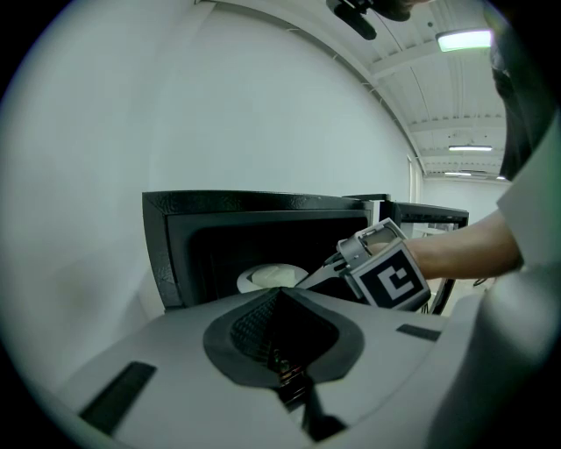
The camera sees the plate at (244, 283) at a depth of 20 centimetres.
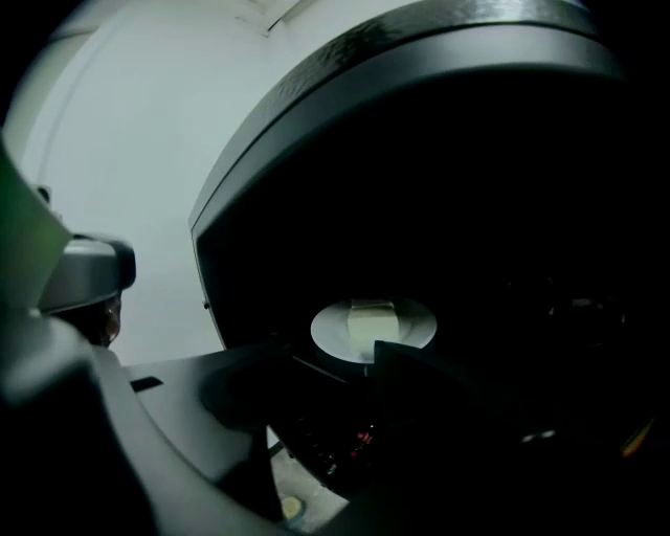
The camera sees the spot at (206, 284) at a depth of 15 centimetres.
